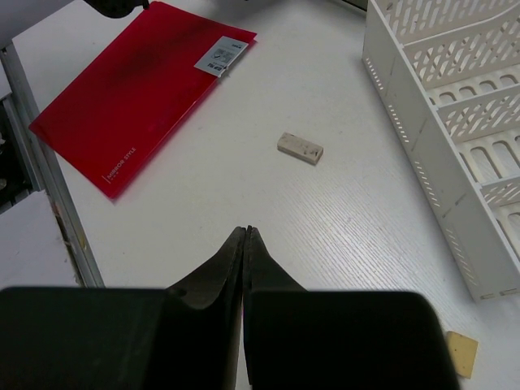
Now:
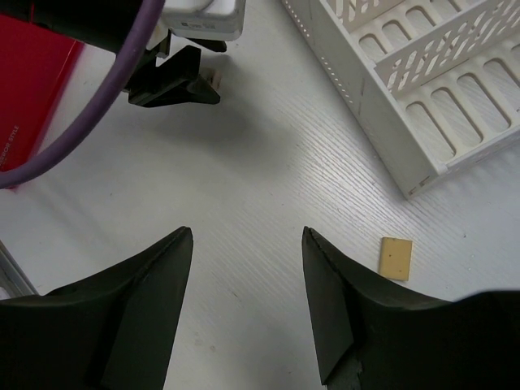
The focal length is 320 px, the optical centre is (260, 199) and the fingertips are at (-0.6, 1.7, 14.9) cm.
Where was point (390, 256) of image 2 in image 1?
[456, 350]
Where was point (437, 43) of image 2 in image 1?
out of view
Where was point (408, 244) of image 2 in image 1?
[473, 344]
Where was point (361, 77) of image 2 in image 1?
[462, 192]
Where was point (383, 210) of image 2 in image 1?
[451, 306]
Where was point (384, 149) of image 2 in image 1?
[463, 253]
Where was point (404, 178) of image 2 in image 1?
[479, 282]
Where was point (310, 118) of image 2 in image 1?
[395, 208]
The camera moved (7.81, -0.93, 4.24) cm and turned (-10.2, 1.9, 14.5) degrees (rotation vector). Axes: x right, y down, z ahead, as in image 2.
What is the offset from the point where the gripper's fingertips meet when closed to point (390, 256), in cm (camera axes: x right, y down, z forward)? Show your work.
Same point in image 1: (456, 350)
Lens distortion: small
Corrected for the turn = (456, 350) rotated by (10.2, -1.9, -14.5) degrees = (455, 236)
Shift in x = 455 − 390 = 65 px
Pixels from centre = 455 − 260 = 195 px
Depth = (focal length × move right − pixels from centre × move ahead) ÷ shift = (320 × 7.81 − 195 × 4.24) ÷ 65 = (2499.2 − 826.8) ÷ 65 = 1672.4 ÷ 65 = 25.7 cm
Right of the camera ≈ 10.6 cm
Down from the camera ≈ 4.6 cm
From the fingertips = (right, down, depth) − fingertips = (10.6, 4.6, 25.7) − (-0.6, 1.7, 14.9) = (11.2, 2.9, 10.8) cm
Is that point where the fingertips would close? no
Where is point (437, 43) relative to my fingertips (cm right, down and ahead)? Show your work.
Same point in image 1: out of view, so can't triangulate
Estimated depth ≈ 21.4 cm
Right of the camera ≈ 12.1 cm
Down from the camera ≈ -10.6 cm
From the fingertips = (right, down, depth) − fingertips = (12.1, -10.6, 21.4) − (-0.6, 1.7, 14.9) = (12.7, -12.3, 6.5) cm
Is that point where the fingertips would close? no
